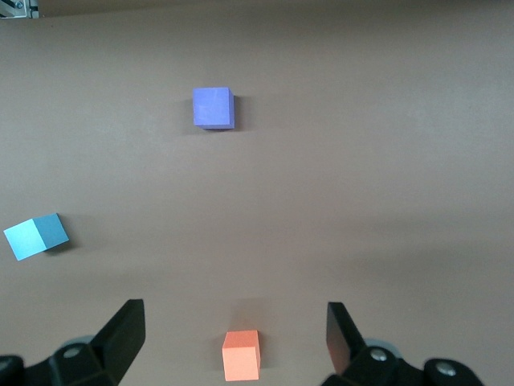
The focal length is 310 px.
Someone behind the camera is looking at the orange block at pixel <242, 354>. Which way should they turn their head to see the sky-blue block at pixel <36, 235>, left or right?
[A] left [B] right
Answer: A
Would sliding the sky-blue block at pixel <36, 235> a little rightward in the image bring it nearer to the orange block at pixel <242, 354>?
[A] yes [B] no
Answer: A
